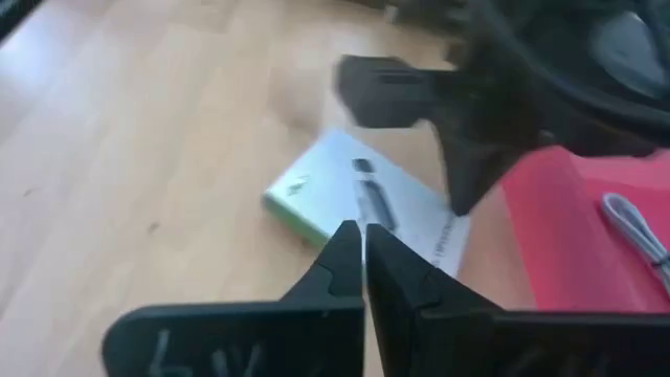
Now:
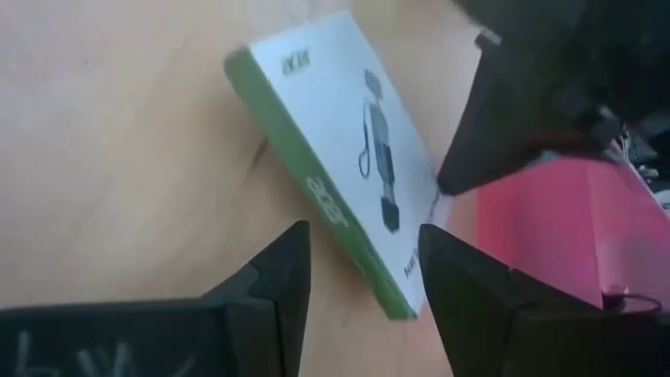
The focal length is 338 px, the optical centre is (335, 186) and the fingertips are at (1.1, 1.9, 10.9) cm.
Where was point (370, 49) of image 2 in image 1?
[360, 144]
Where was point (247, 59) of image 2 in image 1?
[268, 197]
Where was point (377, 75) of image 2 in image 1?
[368, 159]
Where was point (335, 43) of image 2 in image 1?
[323, 155]
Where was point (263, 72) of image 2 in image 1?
[279, 199]
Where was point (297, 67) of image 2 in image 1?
[300, 186]
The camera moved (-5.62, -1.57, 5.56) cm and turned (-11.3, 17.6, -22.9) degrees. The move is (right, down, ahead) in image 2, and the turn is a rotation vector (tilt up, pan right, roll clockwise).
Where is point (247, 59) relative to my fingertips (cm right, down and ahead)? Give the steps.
Same point in image 1: (268, 197)
Lens distortion: small
With the camera's turn undone = (268, 197) rotated by (11.3, -17.6, 22.9) degrees = (164, 75)
Disparity in x = 164 - 247 = -83 px
Pixels from centre = 164 - 335 = -171 px
Depth = (focal length · move right - pixels from centre · move ahead) / disparity = (338 · (-5.62) - (-171) · 5.56) / (-83) = (-1899.56 - (-950.76)) / (-83) = -948.8 / (-83) = 11.4 cm
Right of the camera = (x - centre x) · depth / focal length = (247 - 335) · 11.4 / 338 = -3.0 cm
Down from the camera = (y - centre y) · depth / focal length = (59 - 186) · 11.4 / 338 = -4.3 cm
Offset = (right, down, depth) - fingertips = (-3.0, -4.3, 11.4) - (1.1, 1.9, 10.9) = (-4.1, -6.2, 0.5) cm
Would the fingertips close on that exact spot? no
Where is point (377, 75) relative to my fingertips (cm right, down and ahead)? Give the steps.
Same point in image 1: (368, 159)
Lens distortion: small
With the camera's turn undone = (368, 159) rotated by (11.3, -17.6, 22.9) degrees = (287, 85)
Disparity in x = 287 - 377 = -90 px
Pixels from centre = 287 - 335 = -48 px
Depth = (focal length · move right - pixels from centre · move ahead) / disparity = (338 · (-5.62) - (-48) · 5.56) / (-90) = (-1899.56 - (-266.88)) / (-90) = -1632.68 / (-90) = 18.1 cm
Right of the camera = (x - centre x) · depth / focal length = (377 - 335) · 18.1 / 338 = 2.2 cm
Down from the camera = (y - centre y) · depth / focal length = (75 - 186) · 18.1 / 338 = -5.9 cm
Offset = (right, down, depth) - fingertips = (2.2, -5.9, 18.1) - (1.1, 1.9, 10.9) = (1.1, -7.8, 7.2) cm
Would the fingertips close on that exact spot? no
